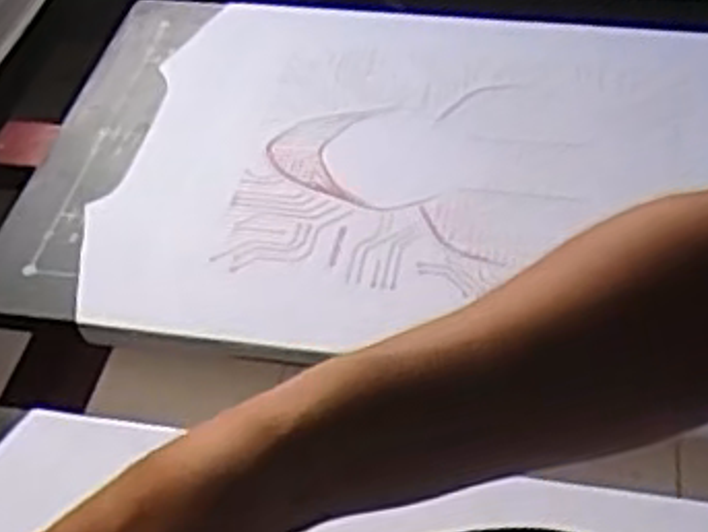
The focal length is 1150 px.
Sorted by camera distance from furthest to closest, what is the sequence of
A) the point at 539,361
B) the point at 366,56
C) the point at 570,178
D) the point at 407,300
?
1. the point at 366,56
2. the point at 570,178
3. the point at 407,300
4. the point at 539,361

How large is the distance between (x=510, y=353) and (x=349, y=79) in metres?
0.60

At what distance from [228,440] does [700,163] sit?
0.63 meters

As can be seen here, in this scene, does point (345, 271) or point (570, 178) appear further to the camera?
point (570, 178)

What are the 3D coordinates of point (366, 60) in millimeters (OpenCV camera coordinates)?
(11, -181, 1011)

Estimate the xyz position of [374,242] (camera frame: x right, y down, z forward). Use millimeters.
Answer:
(15, -17, 840)

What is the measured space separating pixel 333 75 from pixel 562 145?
213 millimetres

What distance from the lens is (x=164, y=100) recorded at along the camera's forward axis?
1.00 metres

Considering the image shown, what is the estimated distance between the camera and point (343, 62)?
1.02 meters

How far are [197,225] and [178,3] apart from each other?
333 mm

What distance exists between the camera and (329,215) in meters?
0.87

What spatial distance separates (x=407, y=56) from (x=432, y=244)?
0.748 ft

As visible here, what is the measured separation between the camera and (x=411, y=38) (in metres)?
1.03

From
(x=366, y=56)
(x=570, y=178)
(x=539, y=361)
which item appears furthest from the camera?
(x=366, y=56)

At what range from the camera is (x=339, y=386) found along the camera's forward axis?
0.41 meters

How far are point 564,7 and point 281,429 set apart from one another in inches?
31.41

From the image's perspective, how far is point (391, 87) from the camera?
3.198ft

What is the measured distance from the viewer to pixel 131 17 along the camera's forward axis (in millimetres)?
1085

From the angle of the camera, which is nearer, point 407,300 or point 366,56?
point 407,300

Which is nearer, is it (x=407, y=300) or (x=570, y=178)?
(x=407, y=300)

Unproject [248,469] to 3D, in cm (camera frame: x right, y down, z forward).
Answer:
(-3.5, 6.7, 38.6)

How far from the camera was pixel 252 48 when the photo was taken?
41.34 inches

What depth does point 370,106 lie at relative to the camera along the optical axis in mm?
962
